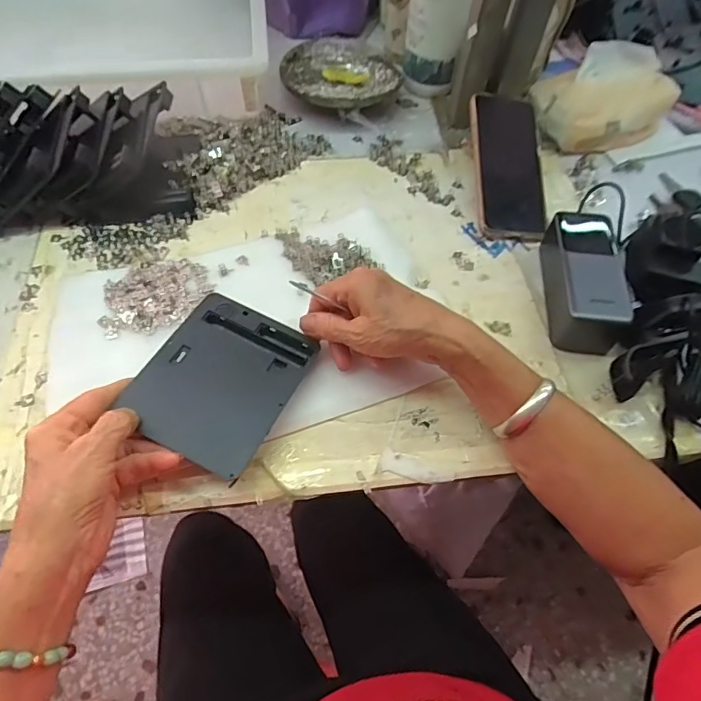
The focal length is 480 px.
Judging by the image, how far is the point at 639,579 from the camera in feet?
1.094

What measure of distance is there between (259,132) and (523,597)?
103.8 cm

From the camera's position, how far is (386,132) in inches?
22.56

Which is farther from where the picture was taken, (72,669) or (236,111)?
(72,669)

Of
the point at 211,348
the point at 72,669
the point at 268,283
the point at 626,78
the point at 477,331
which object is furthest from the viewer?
the point at 72,669

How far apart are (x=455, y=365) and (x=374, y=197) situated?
0.253 meters

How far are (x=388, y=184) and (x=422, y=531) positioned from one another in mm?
786

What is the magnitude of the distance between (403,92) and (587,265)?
1.192 ft

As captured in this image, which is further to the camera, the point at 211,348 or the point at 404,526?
the point at 404,526

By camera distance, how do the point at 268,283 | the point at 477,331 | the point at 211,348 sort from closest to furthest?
the point at 477,331 → the point at 211,348 → the point at 268,283

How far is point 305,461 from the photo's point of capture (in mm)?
376

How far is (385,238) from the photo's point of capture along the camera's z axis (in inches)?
19.26

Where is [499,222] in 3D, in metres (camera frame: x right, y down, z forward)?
(0.153, -0.131, 0.496)

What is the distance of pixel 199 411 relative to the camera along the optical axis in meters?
0.363

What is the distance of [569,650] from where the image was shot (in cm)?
99.4

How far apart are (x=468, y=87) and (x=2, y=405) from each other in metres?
0.554

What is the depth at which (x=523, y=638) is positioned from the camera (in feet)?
3.296

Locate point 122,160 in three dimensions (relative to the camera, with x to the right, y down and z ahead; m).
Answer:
(-0.215, -0.179, 0.454)

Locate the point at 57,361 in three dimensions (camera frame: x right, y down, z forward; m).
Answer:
(-0.248, 0.010, 0.408)

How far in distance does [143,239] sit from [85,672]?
931mm

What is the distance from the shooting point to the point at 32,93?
1.589 ft

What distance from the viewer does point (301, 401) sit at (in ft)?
1.277

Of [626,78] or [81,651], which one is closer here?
[626,78]
